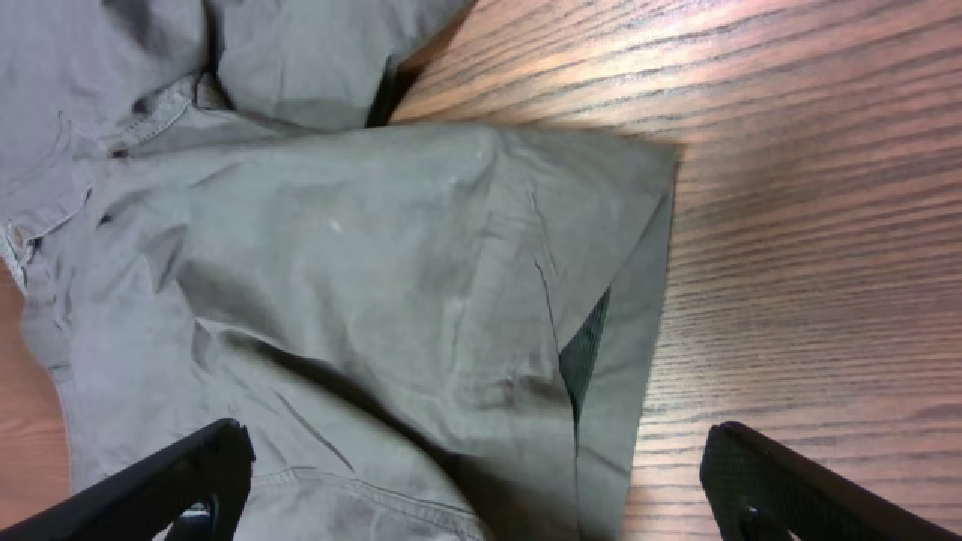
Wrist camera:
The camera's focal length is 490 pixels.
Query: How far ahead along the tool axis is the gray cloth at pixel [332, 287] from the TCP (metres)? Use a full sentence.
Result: The forward distance from the fingertips along the approach axis to the gray cloth at pixel [332, 287] is 0.159 m.
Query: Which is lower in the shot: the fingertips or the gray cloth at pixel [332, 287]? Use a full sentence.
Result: In the shot, the fingertips appear lower than the gray cloth at pixel [332, 287].
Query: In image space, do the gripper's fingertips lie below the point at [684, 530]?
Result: No.
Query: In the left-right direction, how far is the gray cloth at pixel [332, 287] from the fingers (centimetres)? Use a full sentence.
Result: Relative to the jaws, the side-to-side position of the gray cloth at pixel [332, 287] is 7.7 cm to the left.
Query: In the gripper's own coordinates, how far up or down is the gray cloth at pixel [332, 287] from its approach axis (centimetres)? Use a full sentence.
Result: For the arm to point straight at the gray cloth at pixel [332, 287], its up/down shift in the gripper's frame is 4.6 cm down.
